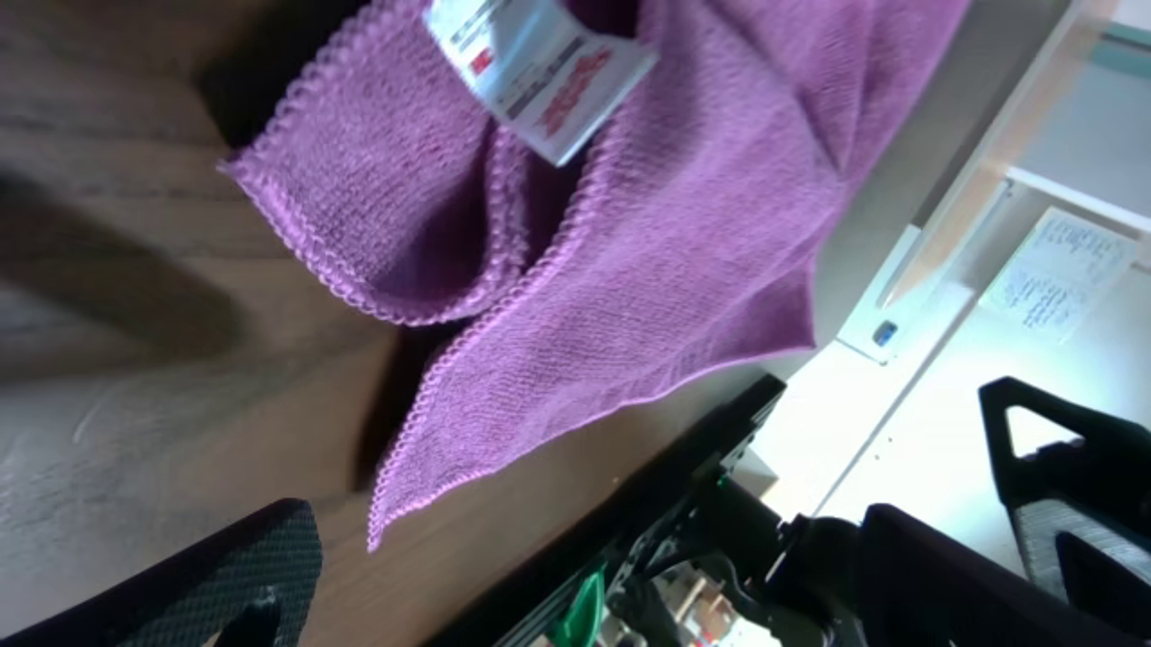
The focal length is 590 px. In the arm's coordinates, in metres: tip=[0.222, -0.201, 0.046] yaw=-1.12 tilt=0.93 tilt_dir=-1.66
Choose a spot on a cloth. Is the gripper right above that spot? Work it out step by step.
Cloth: pixel (617, 295)
Where the gripper would land: (350, 333)
Offset right in the image ≈ 0.075 m
Offset up in the image ≈ -0.041 m (measured in the arm's xy plane; from this camera angle, the point appears above the landing spot)
Image right, in the arm's axes = (cos(yaw), sin(yaw)) = (cos(-1.12), sin(-1.12)) = (0.436, -0.900)
Image up, in the arm's axes = (-sin(yaw), cos(yaw)) = (0.900, 0.436)
Move = offset right · image right + offset up · image up = 0.075 · (0.436, -0.900) + (-0.041) · (0.900, 0.436) = (-0.004, -0.085) m
Target = tip + move = (0.222, -0.201) + (-0.004, -0.085) = (0.218, -0.286) m
Length of the move = √((-0.004)² + (-0.085)²) = 0.085 m
Lined up (within 0.02 m)? 0.085 ≥ 0.02, so no
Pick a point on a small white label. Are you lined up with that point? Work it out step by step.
Small white label: pixel (549, 72)
Where the gripper would land: (350, 333)
Offset right in the image ≈ 0.036 m
Offset up in the image ≈ 0.050 m
Image right, in the arm's axes = (cos(yaw), sin(yaw)) = (cos(-1.12), sin(-1.12)) = (0.436, -0.900)
Image up, in the arm's axes = (-sin(yaw), cos(yaw)) = (0.900, 0.436)
Move = offset right · image right + offset up · image up = 0.036 · (0.436, -0.900) + 0.050 · (0.900, 0.436) = (0.061, -0.011) m
Target = tip + move = (0.222, -0.201) + (0.061, -0.011) = (0.283, -0.212) m
Length of the move = √(0.061² + (-0.011)²) = 0.062 m
Lined up (within 0.02 m)? 0.062 ≥ 0.02, so no
